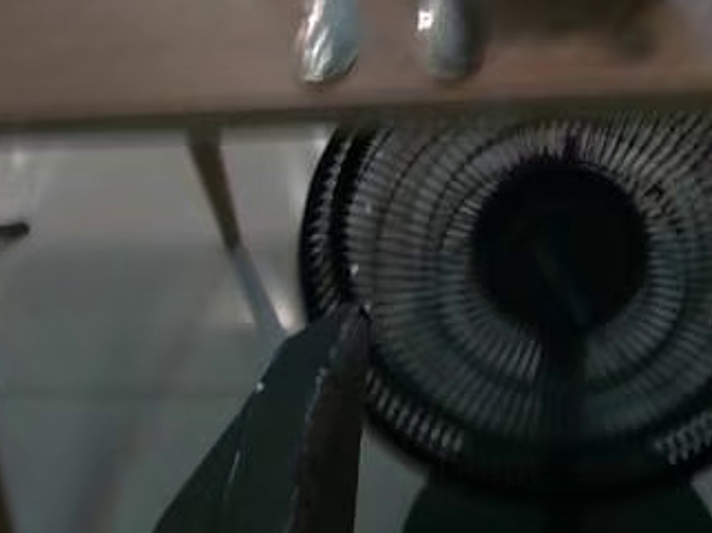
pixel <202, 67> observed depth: 30.2 centimetres
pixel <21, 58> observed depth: 32.3 centimetres
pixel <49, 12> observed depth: 34.0 centimetres
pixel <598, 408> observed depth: 57.1 centimetres
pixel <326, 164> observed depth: 58.4 centimetres
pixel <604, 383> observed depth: 56.8 centimetres
